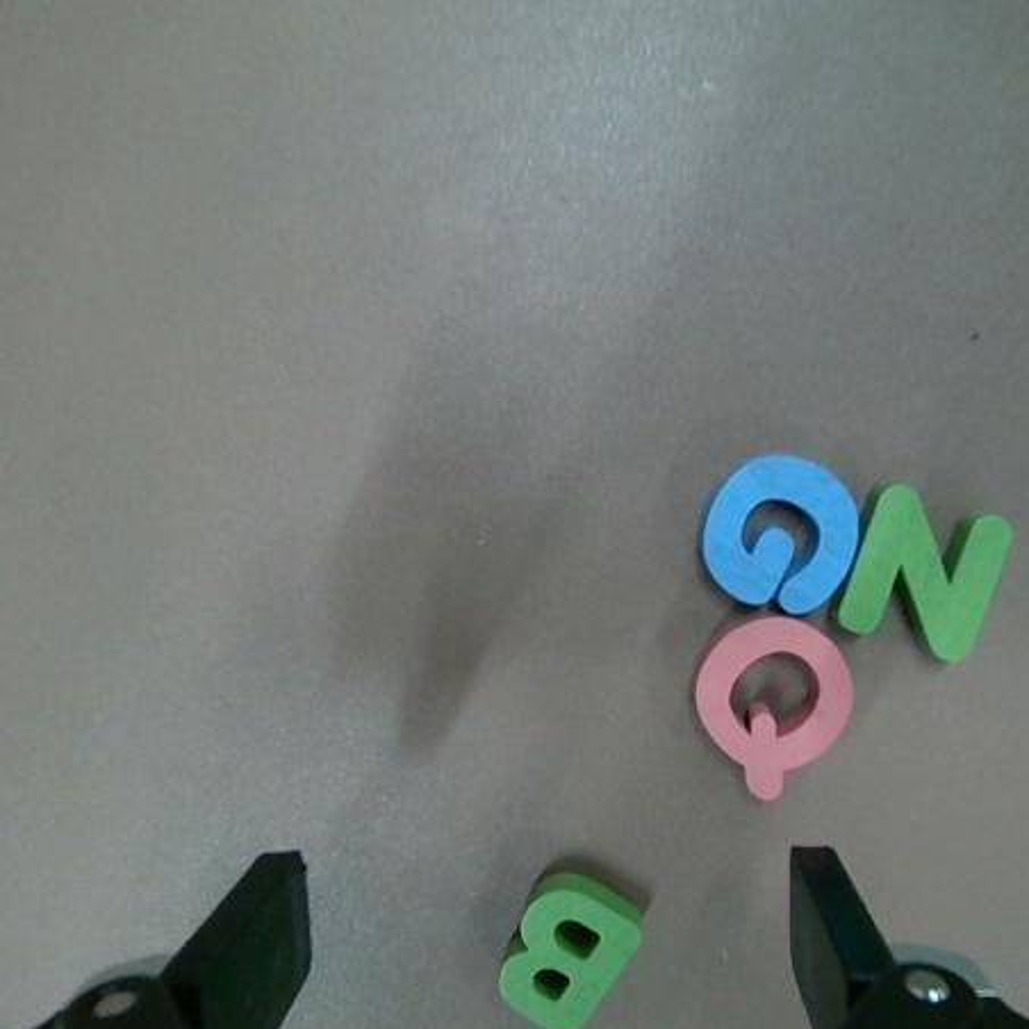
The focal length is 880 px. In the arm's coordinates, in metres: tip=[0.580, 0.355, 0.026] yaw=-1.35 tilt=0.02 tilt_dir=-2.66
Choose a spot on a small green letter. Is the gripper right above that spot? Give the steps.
Small green letter: at (579, 939)
Where the gripper would land: (554, 807)
Error right in the image ≈ 0.005 m
Error up in the image ≈ -0.028 m
Image right, in the arm's axes = (cos(yaw), sin(yaw)) = (cos(-1.35), sin(-1.35)) = (0.219, -0.976)
Image up, in the arm's axes = (-sin(yaw), cos(yaw)) = (0.976, 0.219)
Move = error right * image right + error up * image up = 0.005 * (0.219, -0.976) + (-0.028) * (0.976, 0.219) = (-0.026, -0.011) m
Goal = tip + move = (0.580, 0.355) + (-0.026, -0.011) = (0.554, 0.344) m
Length of the move = sqrt((-0.026)^2 + (-0.011)^2) = 0.028 m
Lined up (within 0.02 m)? 0.028 >= 0.02, so no
